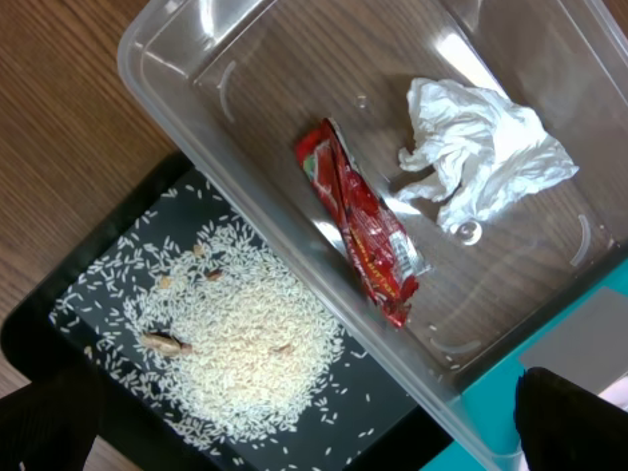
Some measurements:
State whether the red snack wrapper seen at (385, 257) appears left or right of the gripper.
right
Which is the closer one to the gripper tips, the black tray seen at (40, 351) or the white tissue seen at (499, 161)?
the white tissue
Distance the end effector must still advance to draw level with the red snack wrapper seen at (385, 257)?
17.7 cm
